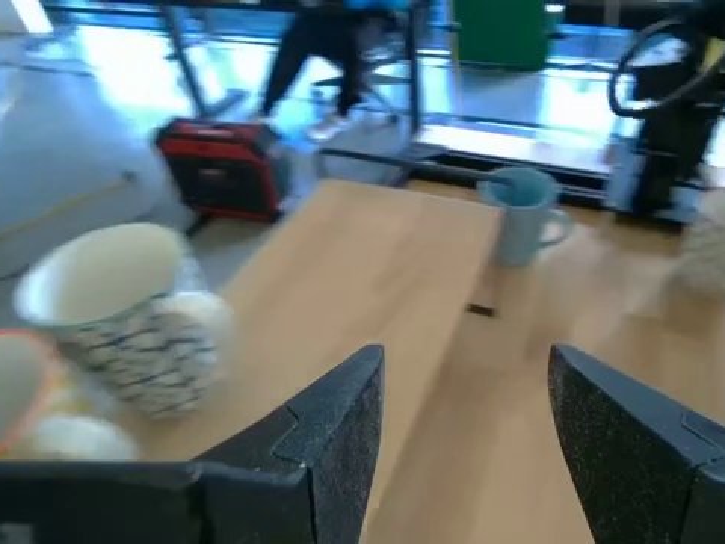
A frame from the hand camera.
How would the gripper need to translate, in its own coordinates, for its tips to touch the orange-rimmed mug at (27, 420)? left: 6.7 in; down: 2.7 in; forward: 2.7 in
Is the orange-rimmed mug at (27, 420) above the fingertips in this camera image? no
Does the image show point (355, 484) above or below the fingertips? below
